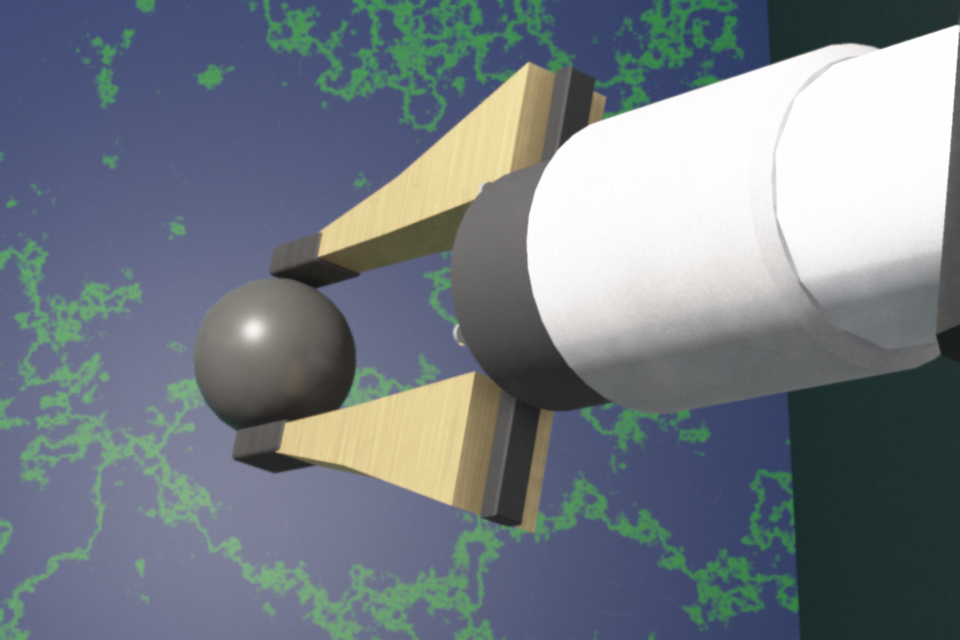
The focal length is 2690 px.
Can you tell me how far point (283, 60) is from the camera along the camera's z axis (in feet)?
6.085

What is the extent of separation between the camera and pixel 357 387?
5.932 feet

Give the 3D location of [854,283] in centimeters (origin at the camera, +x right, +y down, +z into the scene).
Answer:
(7.0, -0.7, 50.4)

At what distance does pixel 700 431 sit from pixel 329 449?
115.9 cm

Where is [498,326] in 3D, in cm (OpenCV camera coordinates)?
(0.4, 0.1, 58.6)

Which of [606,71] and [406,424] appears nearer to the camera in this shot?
[406,424]

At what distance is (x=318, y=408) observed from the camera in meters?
0.697

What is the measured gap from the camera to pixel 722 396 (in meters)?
0.558

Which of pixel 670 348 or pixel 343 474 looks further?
pixel 343 474

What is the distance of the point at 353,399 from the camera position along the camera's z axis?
1.806m

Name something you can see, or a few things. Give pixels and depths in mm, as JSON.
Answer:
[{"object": "ball", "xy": [274, 354], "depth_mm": 688}]

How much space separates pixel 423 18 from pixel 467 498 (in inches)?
50.56

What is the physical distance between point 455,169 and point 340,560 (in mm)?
1159

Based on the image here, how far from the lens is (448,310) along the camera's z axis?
71.59 inches

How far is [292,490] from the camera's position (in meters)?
1.794

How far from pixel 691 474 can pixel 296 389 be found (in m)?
1.124

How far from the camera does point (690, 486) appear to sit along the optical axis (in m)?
1.793

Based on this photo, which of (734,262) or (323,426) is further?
(323,426)
